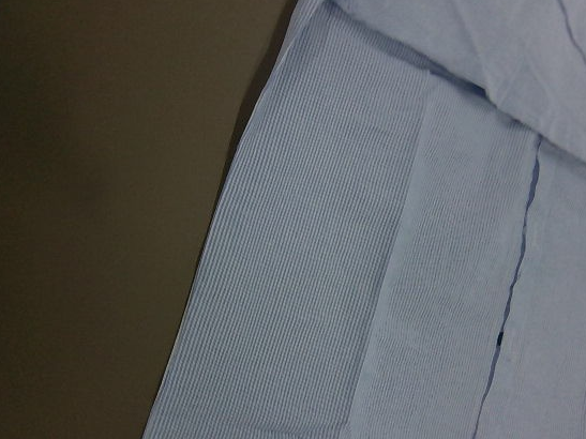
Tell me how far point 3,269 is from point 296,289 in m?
0.17

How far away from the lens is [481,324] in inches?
15.51

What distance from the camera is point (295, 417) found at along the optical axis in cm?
33.4

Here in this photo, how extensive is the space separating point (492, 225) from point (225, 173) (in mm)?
225

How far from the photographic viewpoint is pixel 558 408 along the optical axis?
1.415 feet

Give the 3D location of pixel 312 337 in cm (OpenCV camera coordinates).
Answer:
(1.3, 8.2, 34.1)

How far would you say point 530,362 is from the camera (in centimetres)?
41.9

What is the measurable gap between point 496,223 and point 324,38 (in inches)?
7.94

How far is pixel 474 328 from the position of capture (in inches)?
15.36

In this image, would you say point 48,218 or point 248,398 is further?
point 248,398

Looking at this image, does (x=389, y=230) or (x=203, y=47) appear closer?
(x=203, y=47)

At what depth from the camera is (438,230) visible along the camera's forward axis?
1.262 feet

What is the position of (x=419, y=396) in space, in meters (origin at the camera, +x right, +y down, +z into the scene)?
(0.094, 0.132, 0.369)

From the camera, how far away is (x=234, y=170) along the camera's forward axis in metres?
0.32

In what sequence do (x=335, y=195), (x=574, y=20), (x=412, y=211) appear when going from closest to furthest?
(x=335, y=195), (x=412, y=211), (x=574, y=20)

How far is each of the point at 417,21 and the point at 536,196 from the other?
0.18 m

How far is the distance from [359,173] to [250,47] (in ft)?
0.37

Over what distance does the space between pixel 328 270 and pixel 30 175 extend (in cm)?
19.4

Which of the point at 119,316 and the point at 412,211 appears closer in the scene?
the point at 119,316

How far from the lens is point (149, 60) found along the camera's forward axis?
30.0 centimetres

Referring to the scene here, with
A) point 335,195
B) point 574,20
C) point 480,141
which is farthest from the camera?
point 574,20

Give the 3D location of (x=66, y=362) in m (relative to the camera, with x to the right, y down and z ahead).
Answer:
(-0.128, 0.081, 0.278)

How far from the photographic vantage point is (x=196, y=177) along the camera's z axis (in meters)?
0.31
